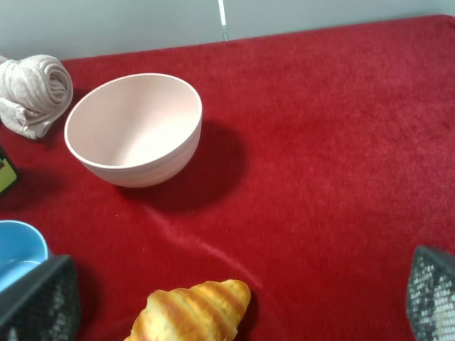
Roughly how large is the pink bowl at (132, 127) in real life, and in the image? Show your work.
Real span: about 14.6 cm
Edges: (64, 130), (200, 130)
Span in the image = 200 - 64 = 136 px
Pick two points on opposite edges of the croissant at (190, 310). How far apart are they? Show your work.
Real span: about 8.7 cm
Edges: (143, 310), (246, 310)
Span in the image = 246 - 143 = 103 px
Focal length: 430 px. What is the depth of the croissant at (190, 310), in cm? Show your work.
Distance from the camera = focal length * real span / span in the image = 430 * 8.7 / 103 = 36.3 cm
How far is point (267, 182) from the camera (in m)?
0.484
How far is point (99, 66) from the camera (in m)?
0.659
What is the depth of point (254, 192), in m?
0.476
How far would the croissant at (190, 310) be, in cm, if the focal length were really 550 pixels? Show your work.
Distance from the camera = focal length * real span / span in the image = 550 * 8.7 / 103 = 46.5 cm
